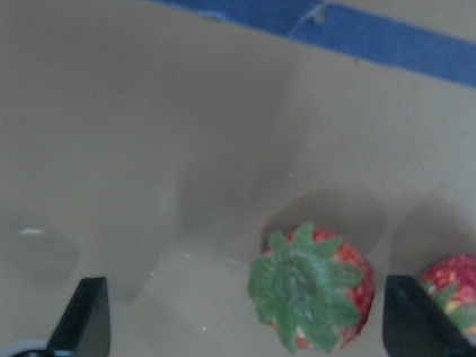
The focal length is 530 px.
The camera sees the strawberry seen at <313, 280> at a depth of 12.5 centimetres.
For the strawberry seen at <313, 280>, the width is 3.0 centimetres.
